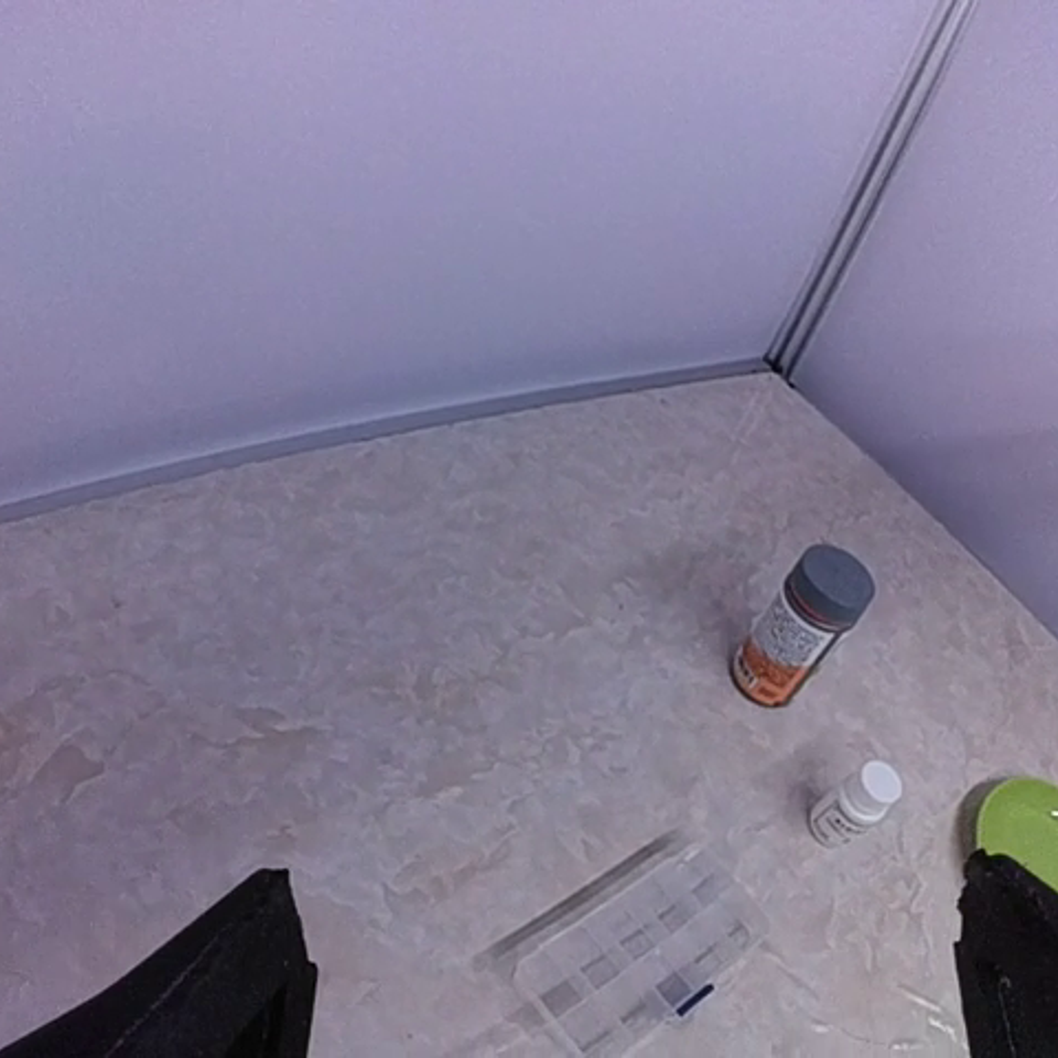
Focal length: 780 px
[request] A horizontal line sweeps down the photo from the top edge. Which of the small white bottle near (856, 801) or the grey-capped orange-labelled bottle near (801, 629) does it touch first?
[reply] The grey-capped orange-labelled bottle.
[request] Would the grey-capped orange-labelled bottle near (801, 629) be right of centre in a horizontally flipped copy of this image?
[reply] No.
